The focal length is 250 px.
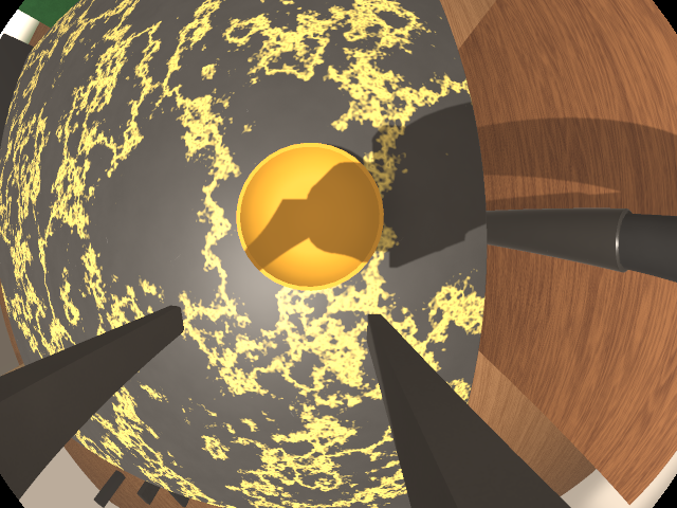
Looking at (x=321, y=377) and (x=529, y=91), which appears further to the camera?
(x=529, y=91)

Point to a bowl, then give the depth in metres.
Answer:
(310, 216), 0.188 metres

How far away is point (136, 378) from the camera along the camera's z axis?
212 millimetres

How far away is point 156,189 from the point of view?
0.186m

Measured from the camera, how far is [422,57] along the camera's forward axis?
6.82 inches

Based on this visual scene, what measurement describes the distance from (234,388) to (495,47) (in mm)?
946

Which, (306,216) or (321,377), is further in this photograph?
(321,377)

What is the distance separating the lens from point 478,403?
104.1 cm

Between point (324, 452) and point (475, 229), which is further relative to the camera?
point (324, 452)

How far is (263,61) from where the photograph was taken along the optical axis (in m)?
0.173

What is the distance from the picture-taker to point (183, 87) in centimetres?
17.3

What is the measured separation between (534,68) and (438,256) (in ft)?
1.965

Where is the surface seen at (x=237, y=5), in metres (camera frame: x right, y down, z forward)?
(-0.109, -0.268, 0.160)

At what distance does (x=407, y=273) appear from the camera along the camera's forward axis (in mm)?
198

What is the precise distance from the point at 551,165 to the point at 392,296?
0.530 metres

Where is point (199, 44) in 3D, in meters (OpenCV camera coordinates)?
(-0.143, -0.215, 0.166)

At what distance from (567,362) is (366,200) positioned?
589mm

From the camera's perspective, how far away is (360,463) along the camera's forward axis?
0.228m
